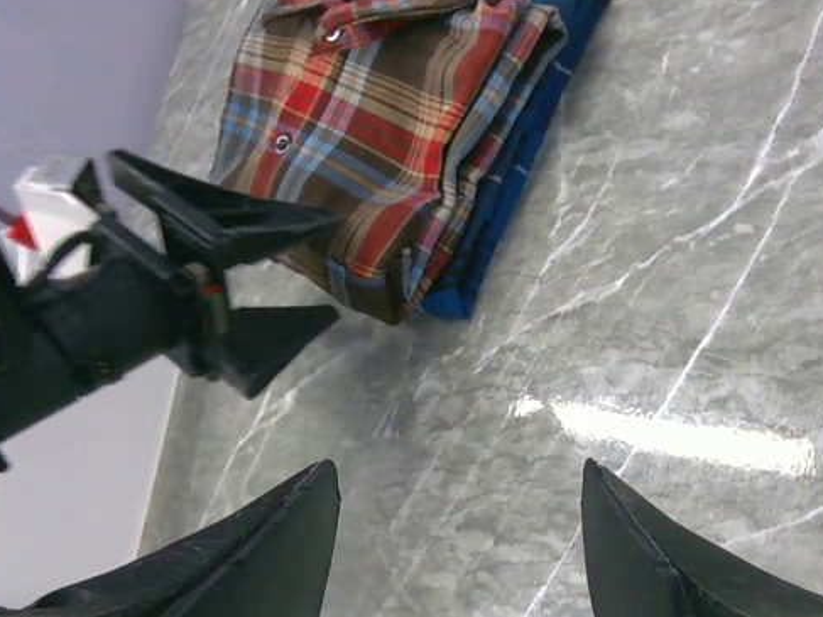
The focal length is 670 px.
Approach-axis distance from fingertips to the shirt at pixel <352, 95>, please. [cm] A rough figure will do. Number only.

32

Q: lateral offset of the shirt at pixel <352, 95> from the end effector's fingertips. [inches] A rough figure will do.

left: 3

